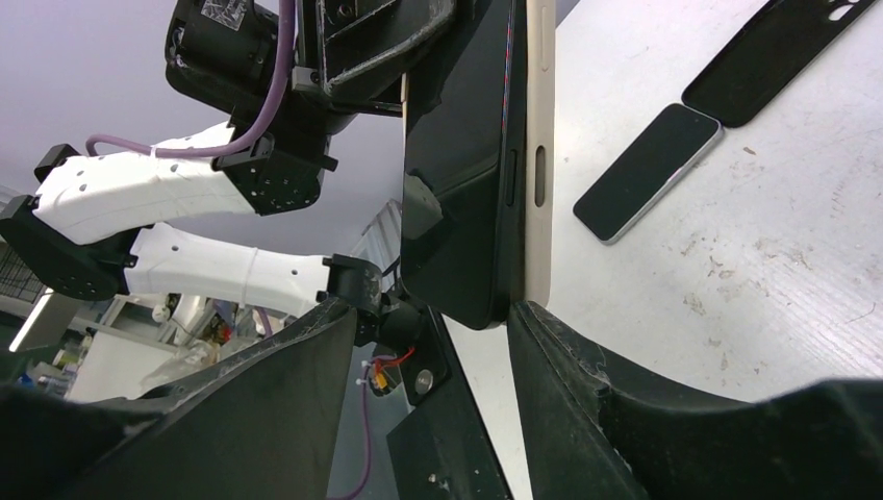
> Is the gripper currently to the right of the black empty case at (776, 47), so that it must move left? Reply YES or NO.
NO.
> In this image, is the phone at (464, 177) less than 3 centimeters from the tips of the fingers? Reply YES or NO.
NO.
